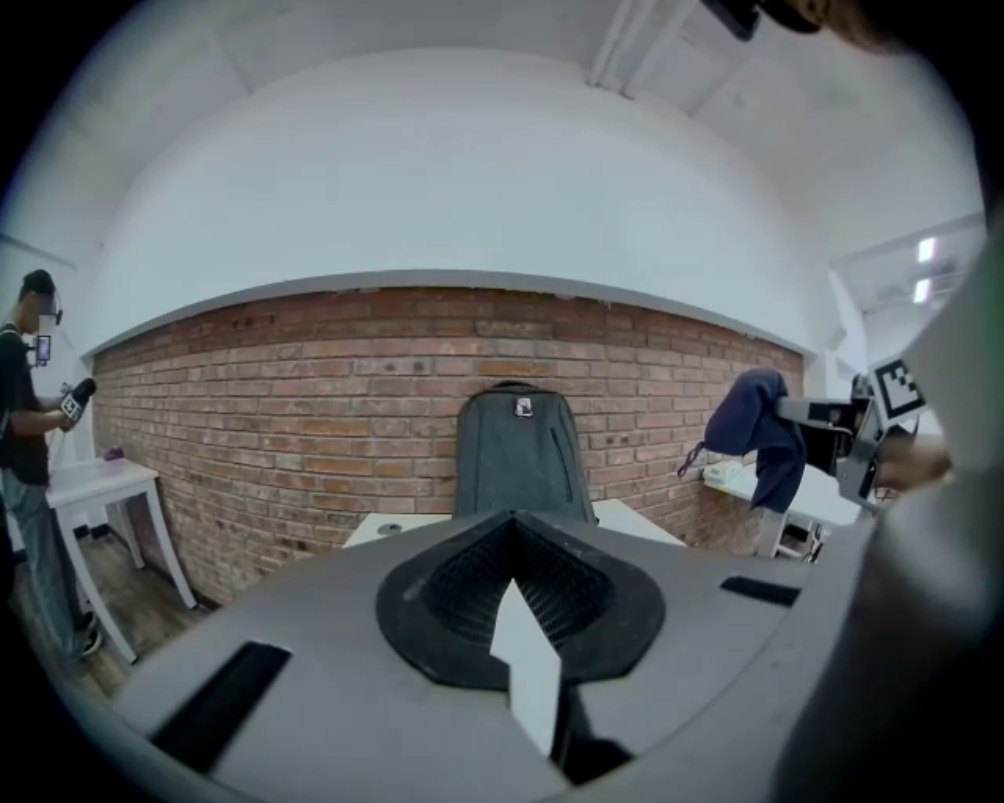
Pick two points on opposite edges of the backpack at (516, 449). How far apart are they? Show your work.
Real size ≈ 26.1 cm
Edges: (458, 447), (579, 453)
Size in the image = √((579 - 458)² + (453 - 447)²) = 121 px
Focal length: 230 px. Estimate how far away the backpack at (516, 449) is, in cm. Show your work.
Distance from the camera = focal length · real size / size in the image = 230 · 26.1 / 121 = 49.6 cm
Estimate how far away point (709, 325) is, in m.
0.806
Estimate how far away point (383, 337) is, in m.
0.629
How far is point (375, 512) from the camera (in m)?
0.616
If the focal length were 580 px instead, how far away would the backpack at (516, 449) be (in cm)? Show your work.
Distance from the camera = focal length · real size / size in the image = 580 · 26.1 / 121 = 125.1 cm
